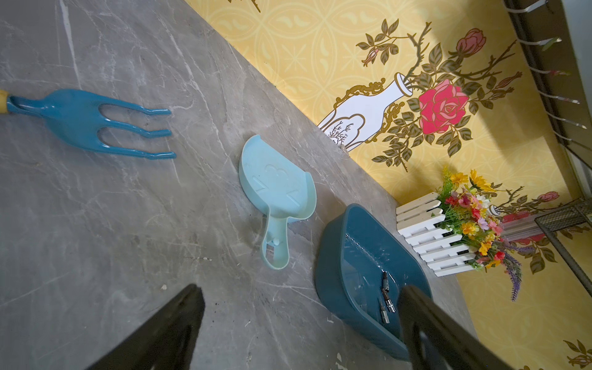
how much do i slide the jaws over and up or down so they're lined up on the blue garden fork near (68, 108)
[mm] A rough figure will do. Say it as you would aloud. left: two hundred thirteen millimetres / up: fifty-seven millimetres
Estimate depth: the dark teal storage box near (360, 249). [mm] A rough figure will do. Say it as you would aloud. four hundred thirteen millimetres
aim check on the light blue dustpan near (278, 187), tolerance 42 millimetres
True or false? false
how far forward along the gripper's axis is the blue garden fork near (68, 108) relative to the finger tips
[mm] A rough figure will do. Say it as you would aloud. one hundred thirty-seven millimetres
